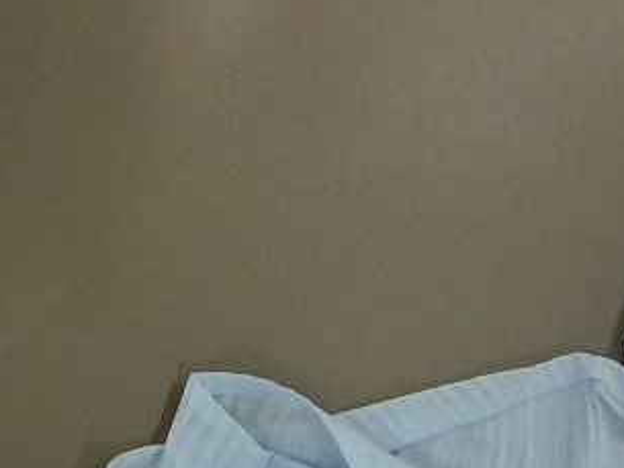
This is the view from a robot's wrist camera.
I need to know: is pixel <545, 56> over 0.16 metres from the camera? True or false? true
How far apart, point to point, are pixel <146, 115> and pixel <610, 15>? approximately 0.193 metres
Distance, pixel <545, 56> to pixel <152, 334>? approximately 0.184 metres
